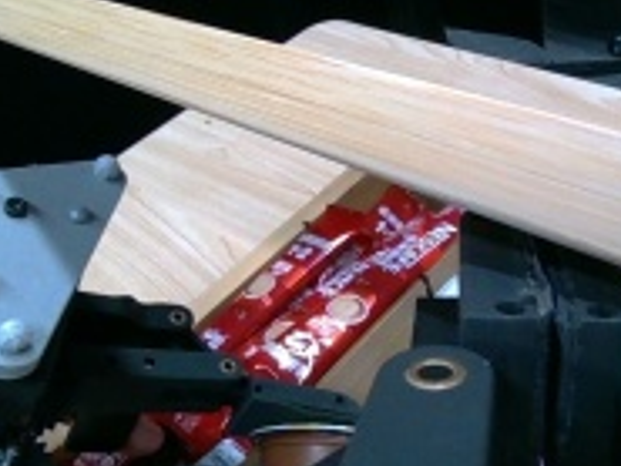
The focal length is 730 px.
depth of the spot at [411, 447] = 6.2 centimeters
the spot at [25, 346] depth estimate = 15.9 centimeters
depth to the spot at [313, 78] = 9.7 centimeters
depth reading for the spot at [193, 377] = 22.6 centimeters
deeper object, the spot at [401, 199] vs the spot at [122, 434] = The spot at [401, 199]
